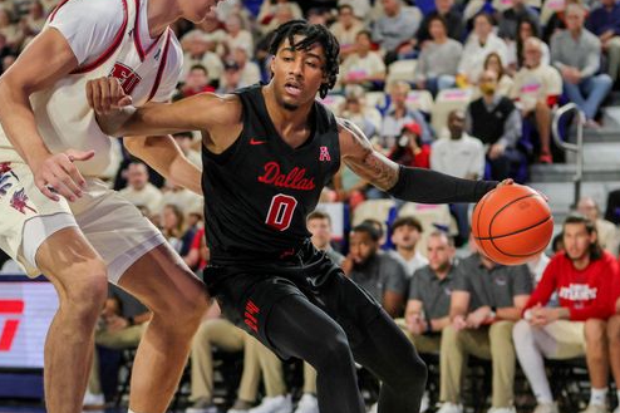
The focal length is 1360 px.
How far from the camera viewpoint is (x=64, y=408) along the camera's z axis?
14.5 ft

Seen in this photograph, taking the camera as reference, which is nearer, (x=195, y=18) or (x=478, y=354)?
(x=195, y=18)

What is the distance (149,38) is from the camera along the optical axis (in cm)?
474

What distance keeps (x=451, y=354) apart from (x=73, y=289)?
582 cm

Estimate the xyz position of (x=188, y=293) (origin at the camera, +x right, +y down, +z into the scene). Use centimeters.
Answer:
(-43, 30, 478)

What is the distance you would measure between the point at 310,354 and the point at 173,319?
2.17 feet

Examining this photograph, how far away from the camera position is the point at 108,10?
4591 mm

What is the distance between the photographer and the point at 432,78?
46.2 feet

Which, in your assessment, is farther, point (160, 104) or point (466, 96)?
point (466, 96)

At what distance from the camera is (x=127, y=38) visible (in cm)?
467

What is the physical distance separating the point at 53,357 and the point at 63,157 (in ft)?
2.30

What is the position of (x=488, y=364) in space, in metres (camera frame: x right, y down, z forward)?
(1.35, 1.19, 10.26)

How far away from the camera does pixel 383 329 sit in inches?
186

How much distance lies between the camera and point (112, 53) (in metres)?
4.65

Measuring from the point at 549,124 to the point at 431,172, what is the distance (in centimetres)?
817

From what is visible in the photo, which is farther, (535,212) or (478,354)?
(478,354)

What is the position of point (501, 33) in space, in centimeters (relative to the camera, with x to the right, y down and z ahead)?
(199, -180, 1426)

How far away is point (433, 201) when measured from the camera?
16.4ft

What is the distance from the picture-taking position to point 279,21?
15769 mm

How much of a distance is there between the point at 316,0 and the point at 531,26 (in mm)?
3712

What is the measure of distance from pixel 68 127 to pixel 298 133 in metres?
0.79

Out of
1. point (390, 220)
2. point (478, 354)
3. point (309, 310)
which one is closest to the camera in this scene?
point (309, 310)

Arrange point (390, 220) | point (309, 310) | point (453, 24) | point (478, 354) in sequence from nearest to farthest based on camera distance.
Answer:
point (309, 310) < point (478, 354) < point (390, 220) < point (453, 24)
